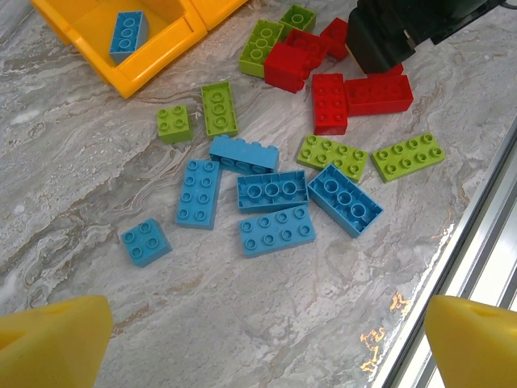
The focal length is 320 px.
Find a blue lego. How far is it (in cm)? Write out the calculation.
Location: (347, 204)
Opposite edges: (317, 175), (369, 225)
Apparent size = sqrt((369 - 317)^2 + (225 - 175)^2) = 72 px
True size: about 6.4 cm
Distance from the camera = focal length * true size / apparent size = 320 * 6.4 / 72 = 28.4 cm
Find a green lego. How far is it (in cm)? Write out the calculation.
Location: (218, 103)
Opposite edges: (204, 112), (234, 108)
Apparent size = sqrt((234 - 204)^2 + (112 - 108)^2) = 30 px
True size: about 3.2 cm
Distance from the camera = focal length * true size / apparent size = 320 * 3.2 / 30 = 34.1 cm
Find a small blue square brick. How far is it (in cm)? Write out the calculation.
Location: (146, 242)
Opposite edges: (136, 226), (155, 259)
Apparent size = sqrt((155 - 136)^2 + (259 - 226)^2) = 38 px
True size: about 3.4 cm
Distance from the camera = focal length * true size / apparent size = 320 * 3.4 / 38 = 28.6 cm
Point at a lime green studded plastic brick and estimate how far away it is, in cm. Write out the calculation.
Location: (408, 157)
Opposite edges: (376, 168), (438, 145)
Apparent size = sqrt((438 - 376)^2 + (168 - 145)^2) = 66 px
True size: about 6.3 cm
Distance from the camera = focal length * true size / apparent size = 320 * 6.3 / 66 = 30.5 cm
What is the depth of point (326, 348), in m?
0.261
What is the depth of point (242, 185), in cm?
30.1
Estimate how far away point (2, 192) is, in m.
0.329
